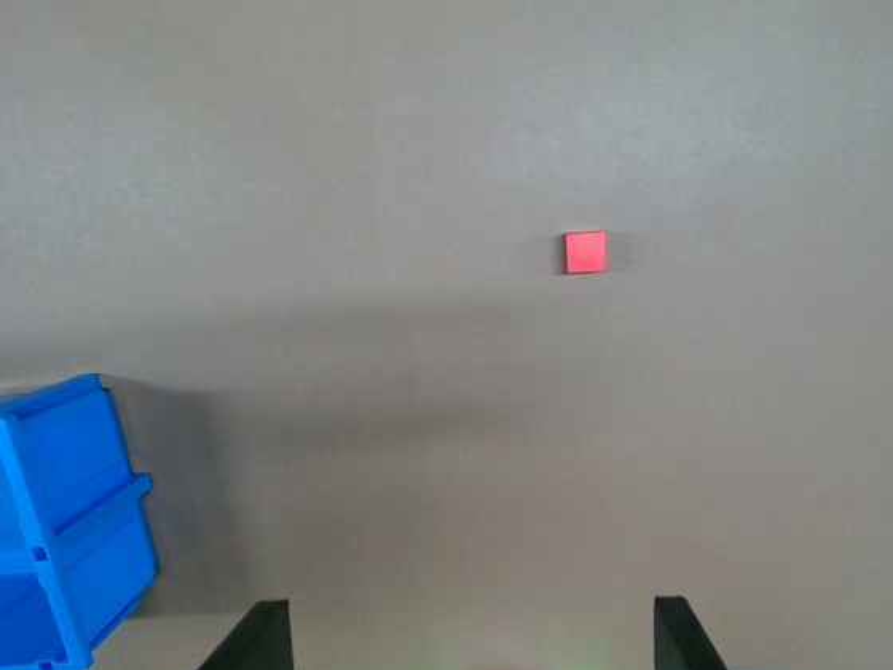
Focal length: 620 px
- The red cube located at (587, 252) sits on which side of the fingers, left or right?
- right
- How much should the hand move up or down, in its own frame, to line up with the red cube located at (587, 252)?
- up: 0.133 meters
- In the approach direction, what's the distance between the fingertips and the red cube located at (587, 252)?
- 0.411 meters
